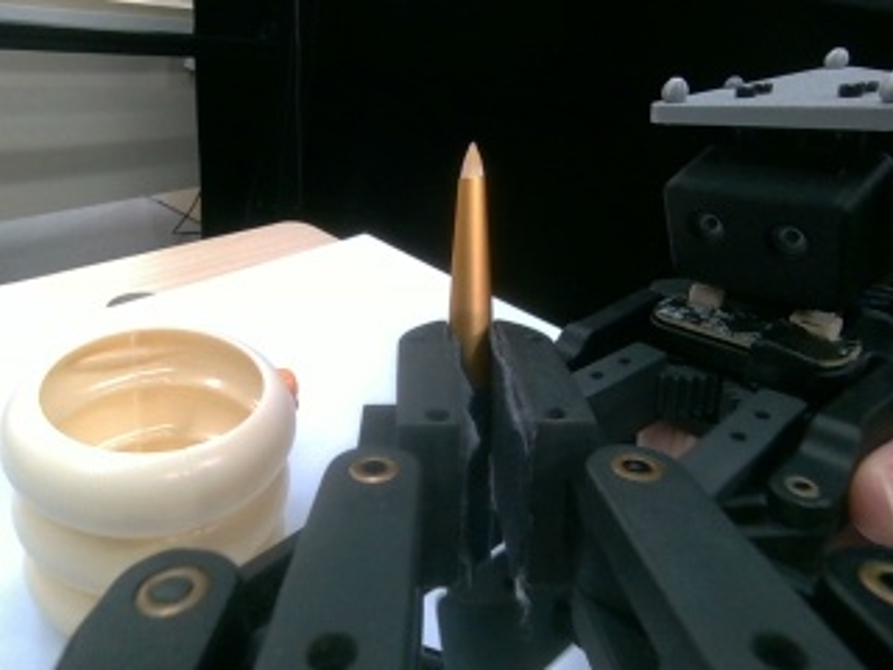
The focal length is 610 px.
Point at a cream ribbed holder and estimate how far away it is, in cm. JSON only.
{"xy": [152, 417], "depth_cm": 27.5}
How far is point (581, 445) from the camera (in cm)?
7.1
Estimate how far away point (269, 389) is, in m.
0.236
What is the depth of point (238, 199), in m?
1.452
